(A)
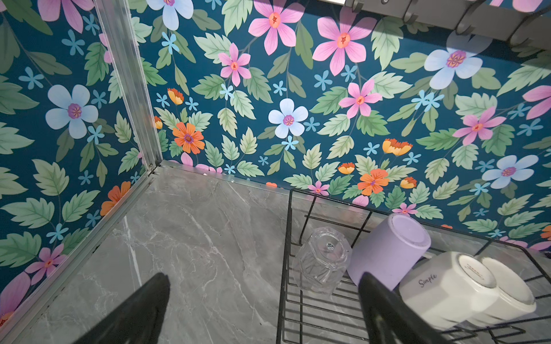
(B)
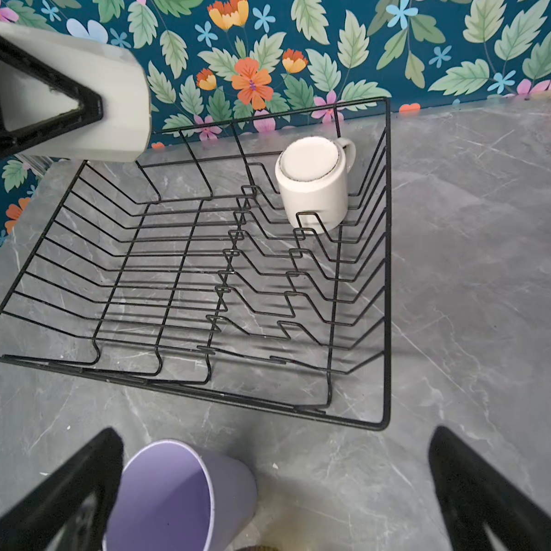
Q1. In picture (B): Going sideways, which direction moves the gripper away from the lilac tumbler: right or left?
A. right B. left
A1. A

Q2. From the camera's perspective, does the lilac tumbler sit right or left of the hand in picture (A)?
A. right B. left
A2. A

